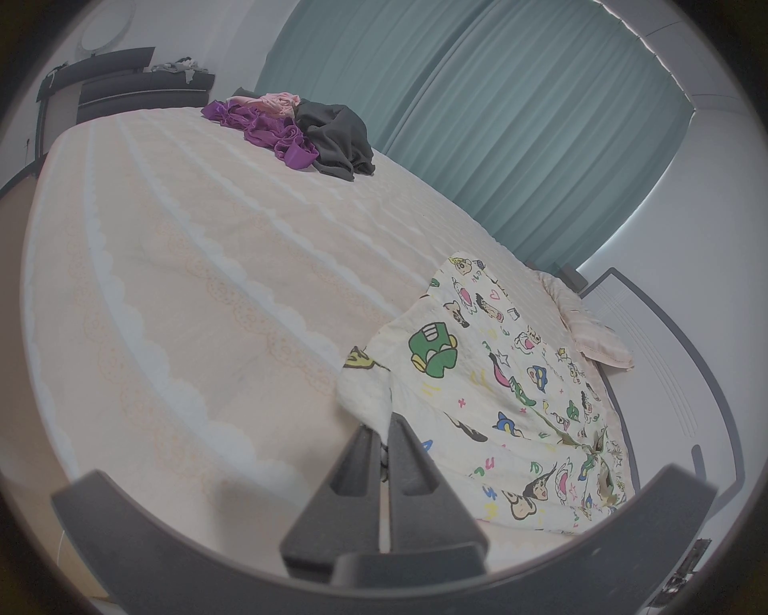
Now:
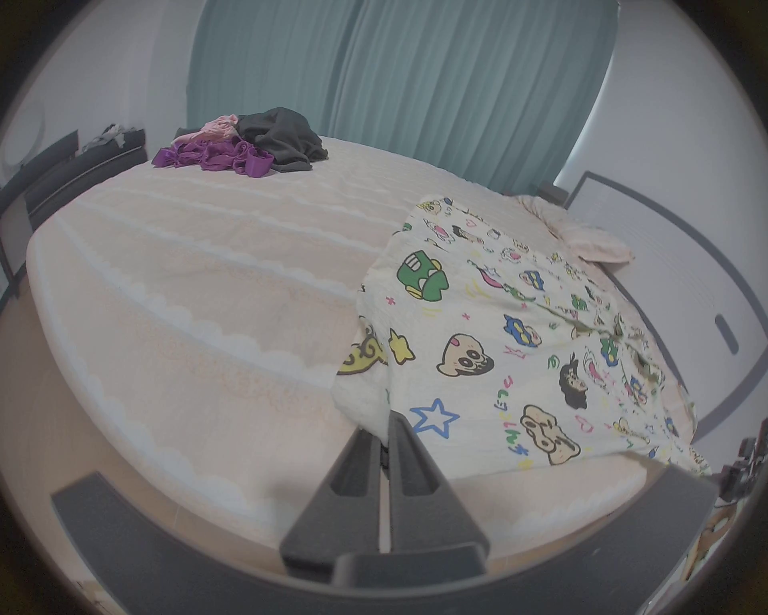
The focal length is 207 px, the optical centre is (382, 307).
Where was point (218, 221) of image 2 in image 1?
[226, 206]
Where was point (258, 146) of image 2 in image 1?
[308, 136]
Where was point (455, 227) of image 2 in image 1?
[478, 296]
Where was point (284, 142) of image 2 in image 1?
[334, 143]
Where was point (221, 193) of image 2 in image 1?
[247, 173]
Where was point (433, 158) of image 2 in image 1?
[471, 208]
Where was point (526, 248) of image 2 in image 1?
[538, 339]
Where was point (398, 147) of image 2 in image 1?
[442, 186]
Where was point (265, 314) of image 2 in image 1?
[227, 363]
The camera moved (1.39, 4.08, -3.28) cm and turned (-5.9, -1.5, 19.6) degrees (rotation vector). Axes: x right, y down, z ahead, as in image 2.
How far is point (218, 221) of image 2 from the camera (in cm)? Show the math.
Match in image 1: (226, 206)
Lens distortion: too large to triangulate
Estimated depth ≈ 19.1 cm
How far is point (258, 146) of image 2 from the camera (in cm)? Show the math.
Match in image 1: (308, 136)
Lens distortion: too large to triangulate
Estimated depth ≈ 32.7 cm
